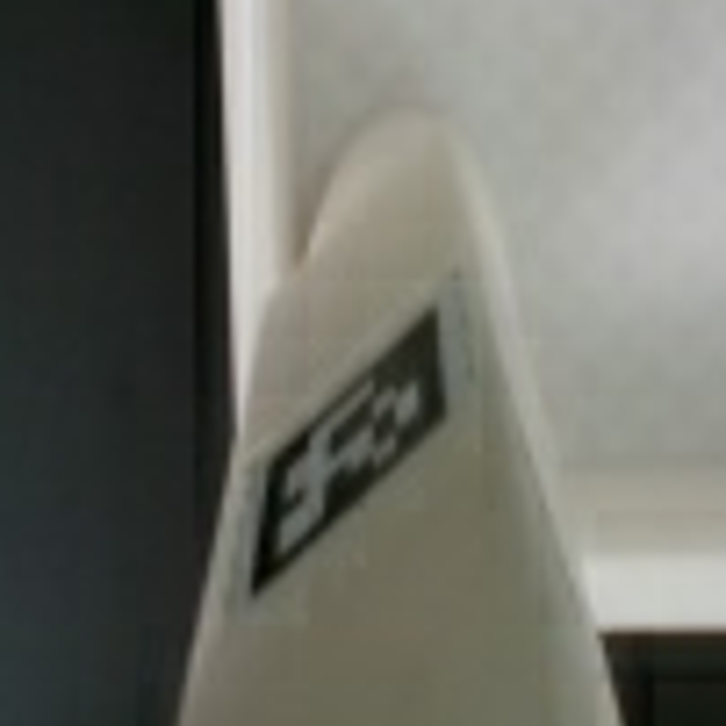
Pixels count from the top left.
(1) What distance separates pixel <176, 492> from the camera? Spell it out.
Solution: Twenty centimetres.
(2) For this image, determine the depth of pixel <664, 233>. Spell it out.
Solution: Nineteen centimetres.
(3) depth of pixel <61, 413>
Spell it out.
Solution: Twenty centimetres.
(4) Please tell me the depth of pixel <10, 118> as seen from the camera. Spell it out.
Solution: Nineteen centimetres.
